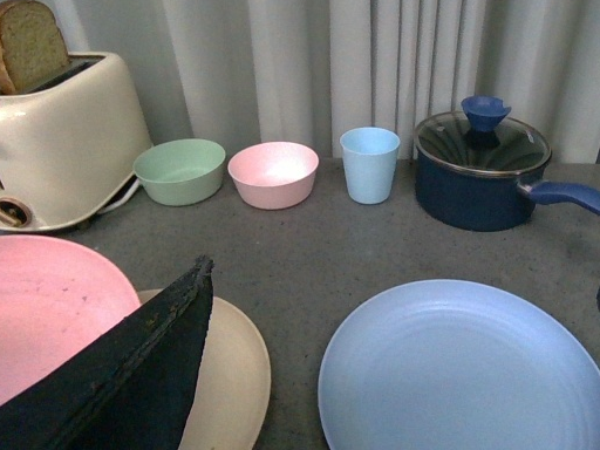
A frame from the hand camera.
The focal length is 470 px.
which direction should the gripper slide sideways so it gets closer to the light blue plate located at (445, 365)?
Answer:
right
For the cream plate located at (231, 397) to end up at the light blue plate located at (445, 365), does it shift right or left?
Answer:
right
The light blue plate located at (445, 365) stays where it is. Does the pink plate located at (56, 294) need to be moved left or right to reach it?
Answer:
right
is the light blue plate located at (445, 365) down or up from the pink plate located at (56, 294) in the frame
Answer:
down
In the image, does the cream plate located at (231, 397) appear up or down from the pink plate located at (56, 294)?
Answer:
down
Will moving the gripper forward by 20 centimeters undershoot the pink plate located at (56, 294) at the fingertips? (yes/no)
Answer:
No
